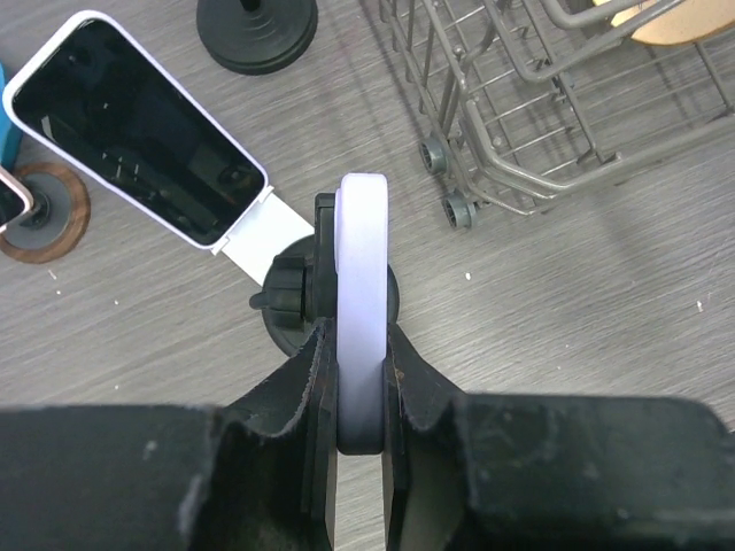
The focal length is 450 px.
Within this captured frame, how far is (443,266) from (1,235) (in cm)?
39.3

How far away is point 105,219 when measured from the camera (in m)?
0.405

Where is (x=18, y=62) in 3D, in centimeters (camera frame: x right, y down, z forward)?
(-33.7, -20.8, 43.0)

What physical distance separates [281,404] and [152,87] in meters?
0.250

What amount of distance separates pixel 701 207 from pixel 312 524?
42.5 cm

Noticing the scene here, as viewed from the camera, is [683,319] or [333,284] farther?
[683,319]

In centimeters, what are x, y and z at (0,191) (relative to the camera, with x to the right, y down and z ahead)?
(-27.0, -6.4, 32.7)

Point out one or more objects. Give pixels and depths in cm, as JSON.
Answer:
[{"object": "dish rack", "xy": [458, 210], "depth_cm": 35.3}]

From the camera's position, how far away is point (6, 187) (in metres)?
0.327

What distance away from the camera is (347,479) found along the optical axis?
36.2cm

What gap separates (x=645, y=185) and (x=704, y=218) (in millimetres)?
54

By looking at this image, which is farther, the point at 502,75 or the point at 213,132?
the point at 502,75

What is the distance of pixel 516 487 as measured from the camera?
0.031m

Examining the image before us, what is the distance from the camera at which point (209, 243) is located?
0.331 m

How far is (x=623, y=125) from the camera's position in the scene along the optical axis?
1.257 ft

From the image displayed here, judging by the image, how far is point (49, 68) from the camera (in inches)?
8.97

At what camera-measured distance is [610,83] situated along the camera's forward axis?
0.389 m

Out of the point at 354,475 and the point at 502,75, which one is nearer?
the point at 354,475
